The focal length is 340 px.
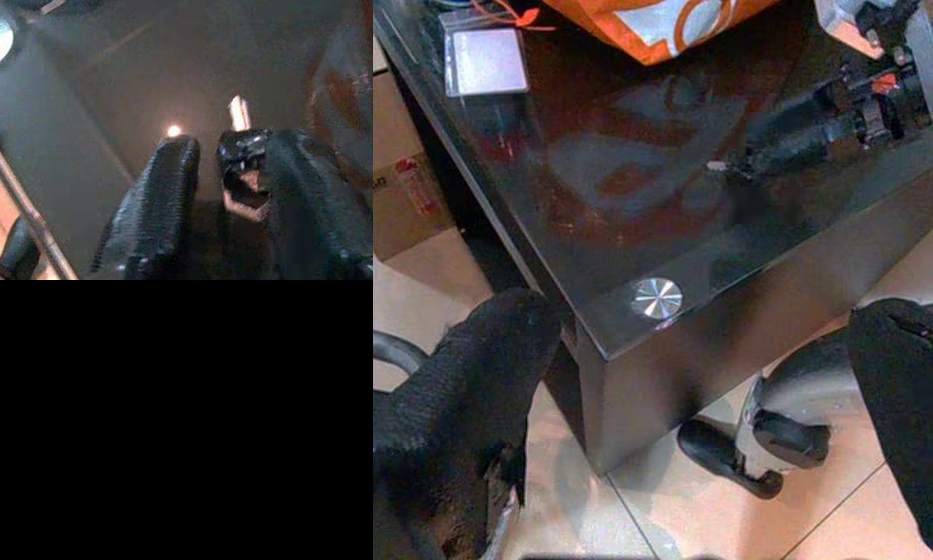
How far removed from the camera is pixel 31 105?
14.0 cm

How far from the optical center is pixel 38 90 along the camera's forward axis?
14.3cm

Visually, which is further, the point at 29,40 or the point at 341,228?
the point at 29,40

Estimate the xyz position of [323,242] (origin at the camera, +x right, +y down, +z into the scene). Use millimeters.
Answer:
(25, 19, 62)

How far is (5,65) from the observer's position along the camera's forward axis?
149mm

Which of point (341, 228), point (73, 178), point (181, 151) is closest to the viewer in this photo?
point (341, 228)

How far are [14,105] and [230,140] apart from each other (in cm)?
9.1

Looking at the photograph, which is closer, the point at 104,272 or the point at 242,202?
the point at 104,272

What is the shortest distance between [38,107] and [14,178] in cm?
2.9

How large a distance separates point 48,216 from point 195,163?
2.40 inches

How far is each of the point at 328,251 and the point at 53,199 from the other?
0.310ft

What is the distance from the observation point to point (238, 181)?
110 mm

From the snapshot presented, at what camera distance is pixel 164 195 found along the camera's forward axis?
0.072 m

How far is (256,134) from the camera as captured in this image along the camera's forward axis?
107mm

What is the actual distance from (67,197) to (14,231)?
69.6 cm

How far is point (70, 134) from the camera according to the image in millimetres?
133

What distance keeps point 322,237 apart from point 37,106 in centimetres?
11.8

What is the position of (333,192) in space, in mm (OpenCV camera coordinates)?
(29, 10, 67)

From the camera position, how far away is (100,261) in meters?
0.064

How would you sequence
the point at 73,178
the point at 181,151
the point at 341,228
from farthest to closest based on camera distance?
the point at 73,178, the point at 181,151, the point at 341,228

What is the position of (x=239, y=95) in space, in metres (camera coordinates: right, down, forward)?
(0.021, -0.017, 0.134)

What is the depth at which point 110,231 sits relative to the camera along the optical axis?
0.068 m
